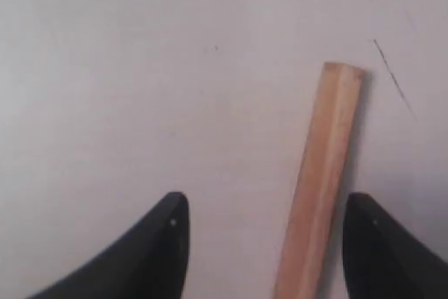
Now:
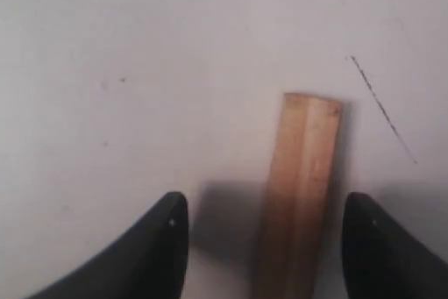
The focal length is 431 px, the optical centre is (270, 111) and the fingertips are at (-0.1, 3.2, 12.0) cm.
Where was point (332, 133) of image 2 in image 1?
[355, 88]
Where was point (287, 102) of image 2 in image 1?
[325, 67]
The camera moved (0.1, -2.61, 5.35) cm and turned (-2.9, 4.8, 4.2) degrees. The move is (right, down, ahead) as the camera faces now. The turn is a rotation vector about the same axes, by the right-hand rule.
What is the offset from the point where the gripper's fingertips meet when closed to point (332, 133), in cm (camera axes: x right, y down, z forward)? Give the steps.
Match in image 1: (355, 88)
Lens distortion: small
With the camera's turn undone = (355, 88) rotated by (2.9, -4.8, -4.2) degrees = (316, 62)
Disparity in y = 62 - 133 = -71 px
Pixels from centre = 62 - 111 = -49 px
Depth = (focal length × move down - pixels from centre × move ahead) / disparity = (431 × (-2.61) - (-49) × 5.35) / (-71) = (-1124.91 - (-262.15)) / (-71) = -862.76 / (-71) = 12.2 cm
Right of the camera = (x - centre x) × depth / focal length = (332 - 270) × 12.2 / 431 = 1.8 cm
Down from the camera = (y - centre y) × depth / focal length = (133 - 111) × 12.2 / 431 = 0.6 cm
Offset = (right, down, depth) - fingertips = (1.8, 0.6, 12.2) - (-0.1, 3.2, 12.0) = (1.9, -2.6, 0.2) cm
Is that point where the fingertips would close? no
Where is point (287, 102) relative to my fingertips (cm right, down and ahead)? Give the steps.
Match in image 1: (325, 67)
Lens distortion: small
With the camera's turn undone = (325, 67) rotated by (2.9, -4.8, -4.2) degrees = (285, 43)
Disparity in y = 43 - 102 = -59 px
Pixels from centre = 43 - 111 = -68 px
Depth = (focal length × move down - pixels from centre × move ahead) / disparity = (431 × (-2.61) - (-68) × 5.35) / (-59) = (-1124.91 - (-363.8)) / (-59) = -761.11 / (-59) = 12.9 cm
Right of the camera = (x - centre x) × depth / focal length = (287 - 270) × 12.9 / 431 = 0.5 cm
Down from the camera = (y - centre y) × depth / focal length = (102 - 111) × 12.9 / 431 = -0.3 cm
Offset = (right, down, depth) - fingertips = (0.5, -0.3, 12.9) - (-0.1, 3.2, 12.0) = (0.6, -3.5, 0.9) cm
Is that point where the fingertips would close? no
